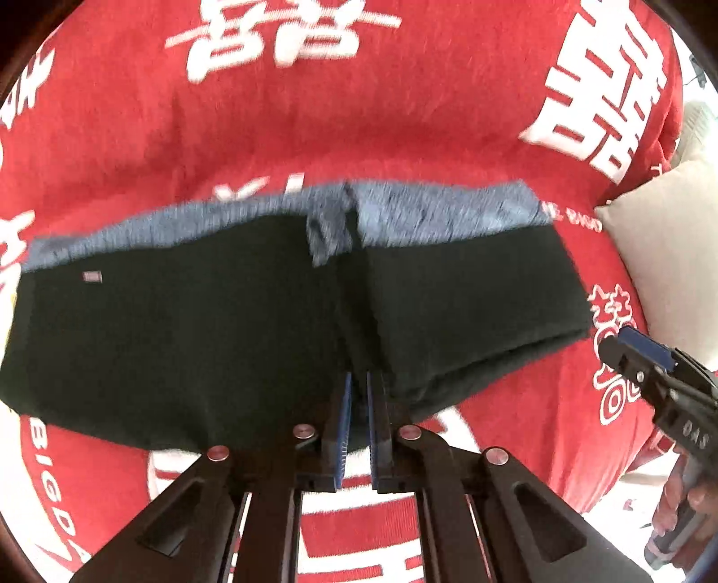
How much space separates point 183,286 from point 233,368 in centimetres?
8.0

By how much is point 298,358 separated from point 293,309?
0.108 ft

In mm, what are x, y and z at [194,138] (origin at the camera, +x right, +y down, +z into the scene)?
(-152, -153, 184)

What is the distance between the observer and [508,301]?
0.550ft

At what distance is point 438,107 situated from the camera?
0.207 meters

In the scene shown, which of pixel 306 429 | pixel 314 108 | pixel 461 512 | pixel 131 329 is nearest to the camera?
pixel 461 512

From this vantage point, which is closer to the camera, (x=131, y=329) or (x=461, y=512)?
(x=461, y=512)

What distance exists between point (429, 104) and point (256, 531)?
11.74 inches

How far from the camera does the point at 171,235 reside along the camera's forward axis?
0.599 feet

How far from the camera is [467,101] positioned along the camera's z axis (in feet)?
0.651

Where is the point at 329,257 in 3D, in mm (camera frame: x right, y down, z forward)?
(-21, -32, 181)

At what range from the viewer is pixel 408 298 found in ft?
0.522

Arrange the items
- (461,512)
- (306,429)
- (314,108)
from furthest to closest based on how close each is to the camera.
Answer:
(314,108) > (306,429) > (461,512)

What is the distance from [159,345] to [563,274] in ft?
1.091

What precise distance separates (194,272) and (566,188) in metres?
0.495

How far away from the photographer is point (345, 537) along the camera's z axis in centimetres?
14.3

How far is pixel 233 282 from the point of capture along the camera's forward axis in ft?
0.603

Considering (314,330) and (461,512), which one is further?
(314,330)

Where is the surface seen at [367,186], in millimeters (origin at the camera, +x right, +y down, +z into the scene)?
(4, -85, 184)

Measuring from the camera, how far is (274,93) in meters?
0.170

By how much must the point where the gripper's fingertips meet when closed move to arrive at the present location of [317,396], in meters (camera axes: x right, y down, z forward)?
(-0.026, 0.020, 0.028)

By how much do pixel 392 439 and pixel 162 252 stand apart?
0.721 ft

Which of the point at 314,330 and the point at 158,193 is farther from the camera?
the point at 158,193

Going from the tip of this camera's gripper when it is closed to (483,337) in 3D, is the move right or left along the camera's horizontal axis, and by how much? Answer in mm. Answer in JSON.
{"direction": "right", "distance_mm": 73}

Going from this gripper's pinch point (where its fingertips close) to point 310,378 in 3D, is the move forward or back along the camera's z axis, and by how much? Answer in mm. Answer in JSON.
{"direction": "forward", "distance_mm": 32}

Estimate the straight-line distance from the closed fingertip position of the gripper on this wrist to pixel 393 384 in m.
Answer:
0.018

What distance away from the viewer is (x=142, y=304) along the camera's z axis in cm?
17.2
